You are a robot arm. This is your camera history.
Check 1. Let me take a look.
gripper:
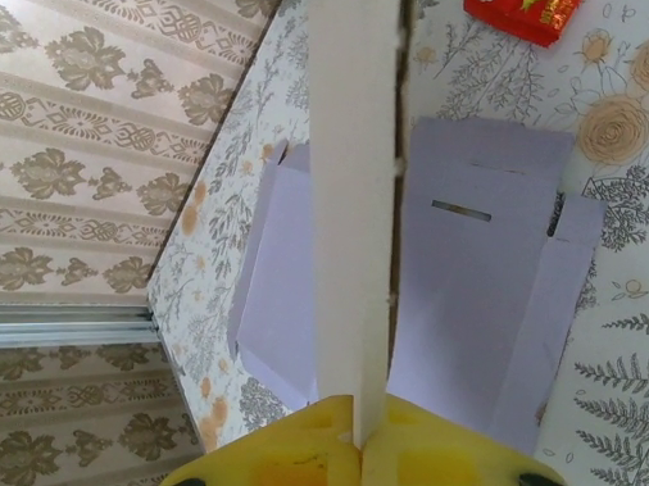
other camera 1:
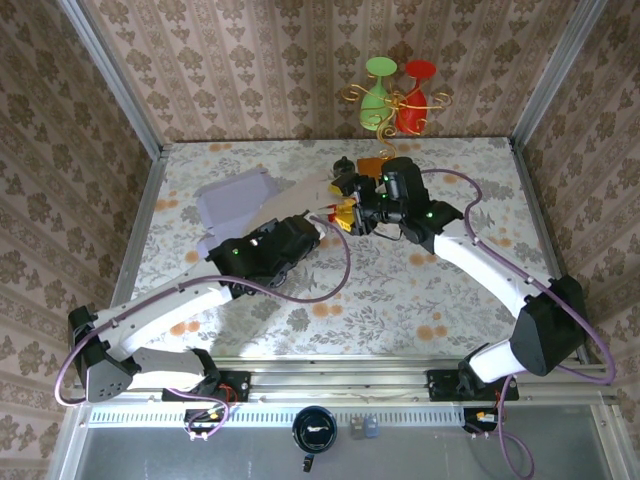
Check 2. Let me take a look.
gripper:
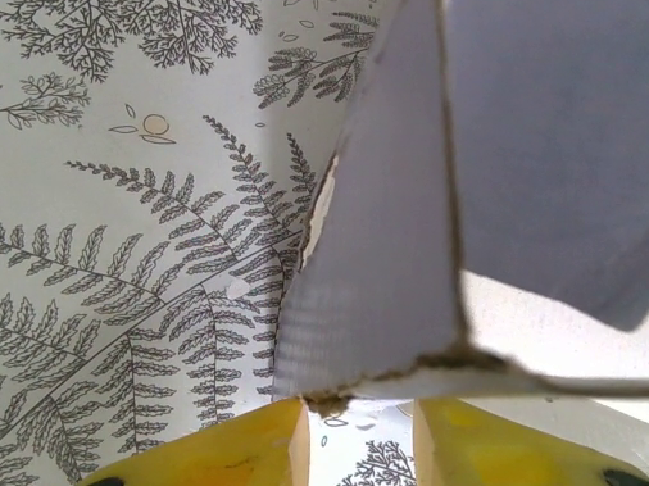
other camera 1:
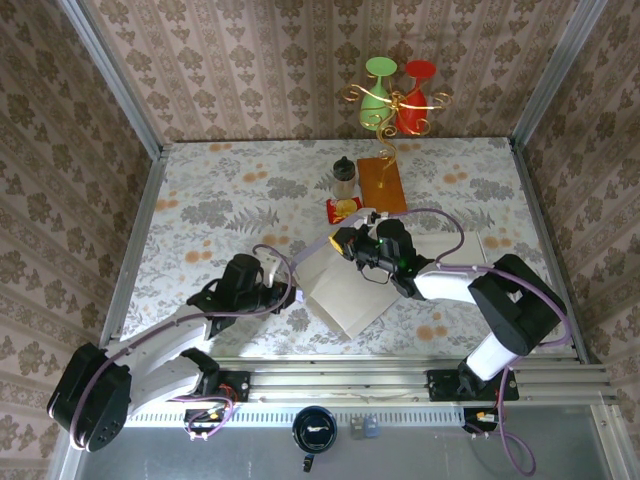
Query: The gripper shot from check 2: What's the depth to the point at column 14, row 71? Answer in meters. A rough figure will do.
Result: 0.15
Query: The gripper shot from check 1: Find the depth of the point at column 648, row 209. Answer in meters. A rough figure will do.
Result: 0.26
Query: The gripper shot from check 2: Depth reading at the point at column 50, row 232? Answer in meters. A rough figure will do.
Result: 0.14
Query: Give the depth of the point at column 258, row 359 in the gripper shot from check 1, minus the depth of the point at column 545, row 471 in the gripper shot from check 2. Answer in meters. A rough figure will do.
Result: 0.44
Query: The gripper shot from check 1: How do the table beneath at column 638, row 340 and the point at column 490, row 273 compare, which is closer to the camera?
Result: table beneath at column 638, row 340
